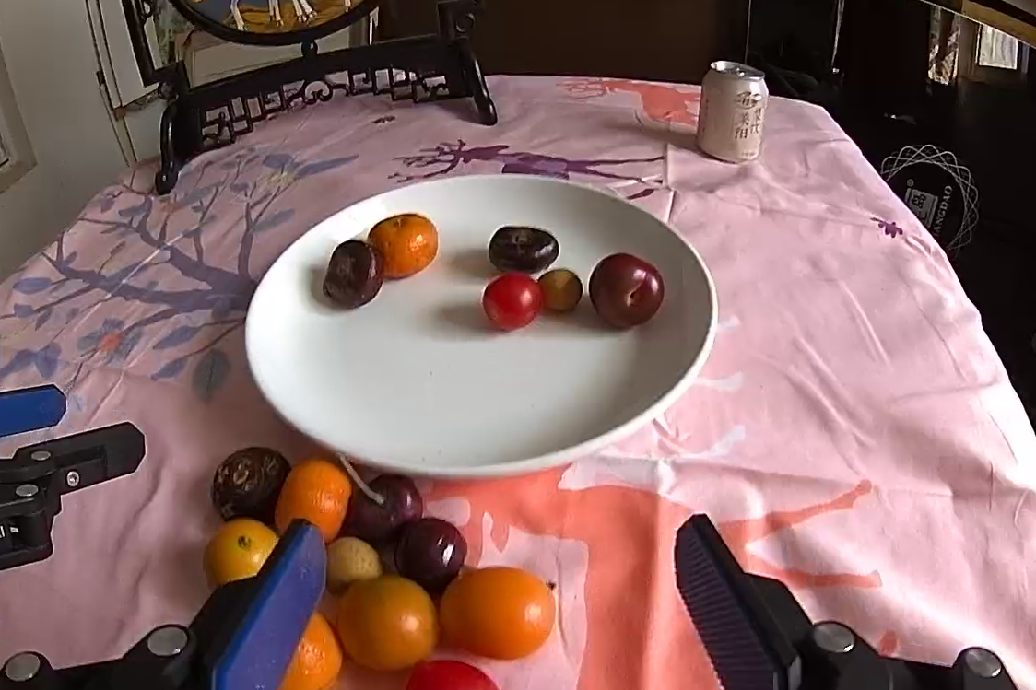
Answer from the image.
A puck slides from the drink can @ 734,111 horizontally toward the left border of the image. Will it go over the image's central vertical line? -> Yes.
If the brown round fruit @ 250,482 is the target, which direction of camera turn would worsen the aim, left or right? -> Right.
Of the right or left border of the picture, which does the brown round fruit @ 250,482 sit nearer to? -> Left.
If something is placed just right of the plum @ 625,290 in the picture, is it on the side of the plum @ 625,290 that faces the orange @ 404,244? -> No.
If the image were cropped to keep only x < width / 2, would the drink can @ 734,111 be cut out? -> Yes.
